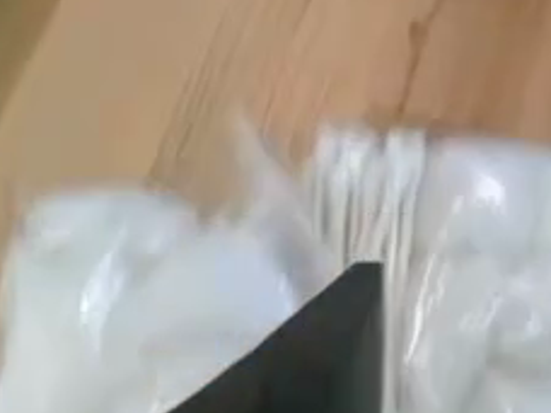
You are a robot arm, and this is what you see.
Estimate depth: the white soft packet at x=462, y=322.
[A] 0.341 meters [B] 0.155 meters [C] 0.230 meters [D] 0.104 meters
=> B
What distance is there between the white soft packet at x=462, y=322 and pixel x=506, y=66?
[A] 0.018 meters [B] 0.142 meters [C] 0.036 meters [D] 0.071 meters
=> D
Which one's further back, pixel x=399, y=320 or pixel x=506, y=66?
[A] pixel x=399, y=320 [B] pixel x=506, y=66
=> B
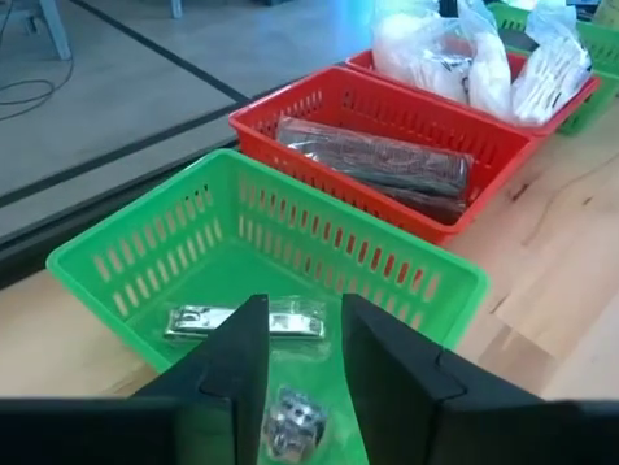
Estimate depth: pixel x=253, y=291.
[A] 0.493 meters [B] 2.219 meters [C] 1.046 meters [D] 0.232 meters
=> D
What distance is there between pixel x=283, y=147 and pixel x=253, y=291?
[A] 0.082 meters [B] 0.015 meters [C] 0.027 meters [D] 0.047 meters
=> A
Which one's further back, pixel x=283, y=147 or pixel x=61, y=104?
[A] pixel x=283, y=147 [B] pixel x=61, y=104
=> B
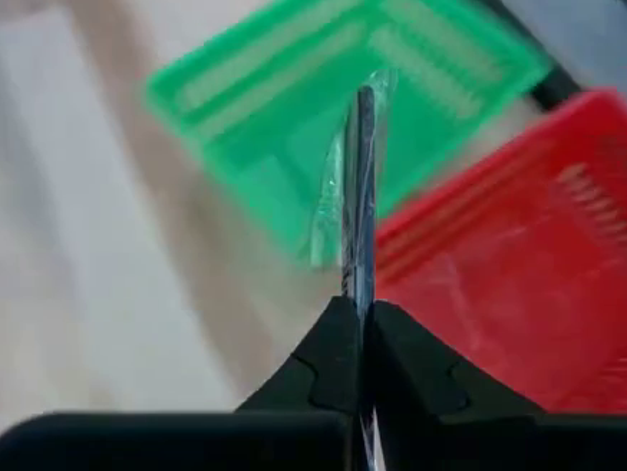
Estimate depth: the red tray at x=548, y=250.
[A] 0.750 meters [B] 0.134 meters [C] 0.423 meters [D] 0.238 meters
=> D
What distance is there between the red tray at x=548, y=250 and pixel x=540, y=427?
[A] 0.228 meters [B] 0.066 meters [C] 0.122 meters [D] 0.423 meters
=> A
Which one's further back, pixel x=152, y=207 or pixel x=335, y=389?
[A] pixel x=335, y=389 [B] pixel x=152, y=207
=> B
